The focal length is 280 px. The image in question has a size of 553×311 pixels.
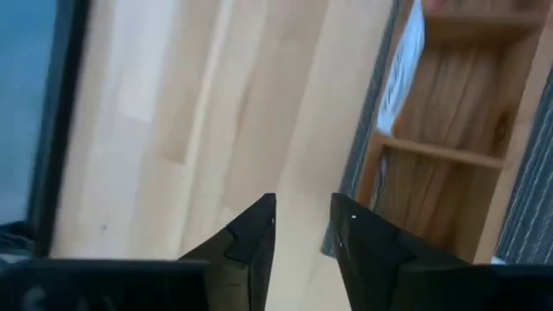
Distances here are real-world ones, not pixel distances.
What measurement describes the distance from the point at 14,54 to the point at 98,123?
13.3cm

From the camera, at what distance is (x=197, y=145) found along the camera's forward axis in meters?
0.264

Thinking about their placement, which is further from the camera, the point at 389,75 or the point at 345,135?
the point at 345,135

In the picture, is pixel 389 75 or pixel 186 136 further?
pixel 186 136

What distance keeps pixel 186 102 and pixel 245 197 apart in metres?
0.107

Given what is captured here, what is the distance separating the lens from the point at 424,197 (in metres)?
0.209

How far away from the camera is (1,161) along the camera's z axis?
0.317 m

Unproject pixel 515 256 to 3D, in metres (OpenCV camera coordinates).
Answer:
(0.169, 0.069, 0.198)

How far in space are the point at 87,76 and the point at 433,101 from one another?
1.093 feet

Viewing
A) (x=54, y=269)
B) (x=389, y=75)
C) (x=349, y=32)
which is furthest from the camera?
(x=349, y=32)

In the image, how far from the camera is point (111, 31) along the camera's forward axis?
28.5 centimetres

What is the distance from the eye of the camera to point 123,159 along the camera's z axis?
0.287 m

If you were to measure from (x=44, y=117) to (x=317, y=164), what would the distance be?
288 millimetres

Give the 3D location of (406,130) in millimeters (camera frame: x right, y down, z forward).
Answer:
(97, -22, 211)

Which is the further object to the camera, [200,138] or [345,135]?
[200,138]

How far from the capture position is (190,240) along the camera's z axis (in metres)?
0.269

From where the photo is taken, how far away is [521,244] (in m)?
0.196

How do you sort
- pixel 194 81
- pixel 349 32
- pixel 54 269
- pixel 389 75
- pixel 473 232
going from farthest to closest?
1. pixel 194 81
2. pixel 349 32
3. pixel 473 232
4. pixel 389 75
5. pixel 54 269

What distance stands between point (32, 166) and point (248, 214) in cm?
33.3

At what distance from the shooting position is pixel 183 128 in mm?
267

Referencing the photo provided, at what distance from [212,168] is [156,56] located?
0.407 feet

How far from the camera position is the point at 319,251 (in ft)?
0.776

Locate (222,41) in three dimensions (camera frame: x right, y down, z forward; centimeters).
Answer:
(-5.1, -10.7, 25.4)
